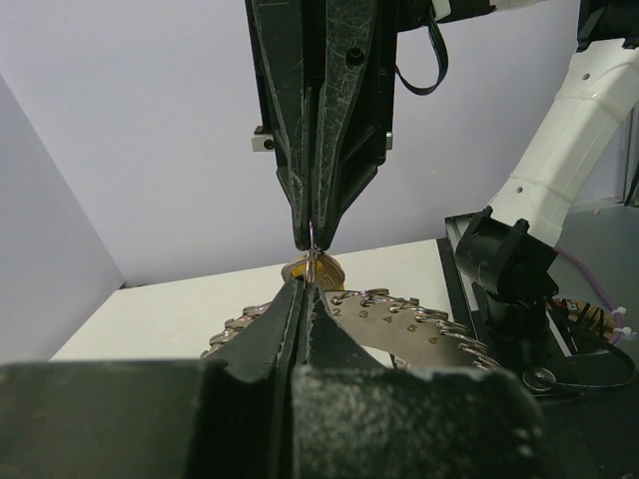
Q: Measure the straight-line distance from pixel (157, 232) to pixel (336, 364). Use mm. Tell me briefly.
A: Straight line: 857mm.
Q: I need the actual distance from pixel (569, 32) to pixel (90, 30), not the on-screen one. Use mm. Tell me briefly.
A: Roughly 764mm.
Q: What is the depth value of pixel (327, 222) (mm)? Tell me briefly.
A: About 163mm from the camera.
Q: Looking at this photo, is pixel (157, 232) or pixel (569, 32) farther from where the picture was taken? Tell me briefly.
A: pixel (157, 232)
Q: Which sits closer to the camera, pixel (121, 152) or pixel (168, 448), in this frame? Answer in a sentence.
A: Pixel (168, 448) is in front.
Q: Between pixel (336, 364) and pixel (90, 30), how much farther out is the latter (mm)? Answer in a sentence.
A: Pixel (90, 30) sits 589mm further back.
